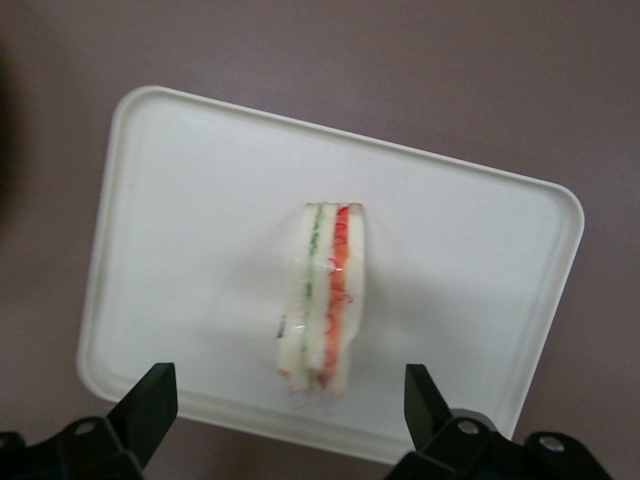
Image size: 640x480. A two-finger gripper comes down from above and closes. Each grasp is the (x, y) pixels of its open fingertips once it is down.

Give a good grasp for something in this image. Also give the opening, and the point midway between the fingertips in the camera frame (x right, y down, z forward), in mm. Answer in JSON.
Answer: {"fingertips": [[263, 334], [375, 334]], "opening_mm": 75, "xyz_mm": [-2, 60, 259]}

